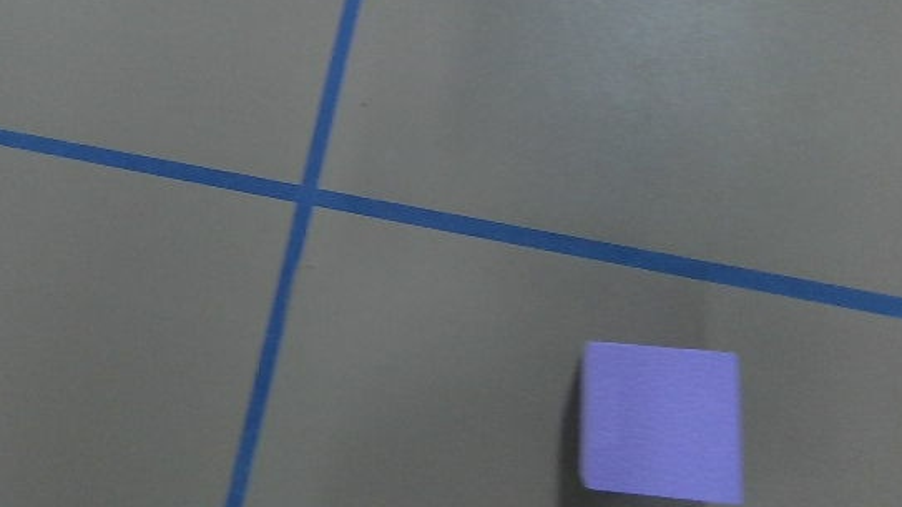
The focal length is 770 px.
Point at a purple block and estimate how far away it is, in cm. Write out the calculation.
Position in the image: (660, 424)
Opposite edges: (653, 497), (664, 348)
Span in the image = √((664 − 653)² + (497 − 348)²) = 149 px
Real span ≈ 6.0 cm
Depth = focal length × real span ÷ span in the image = 770 × 6.0 ÷ 149 = 31.0 cm
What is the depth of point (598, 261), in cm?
40.2
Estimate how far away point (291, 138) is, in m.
0.441
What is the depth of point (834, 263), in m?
0.386
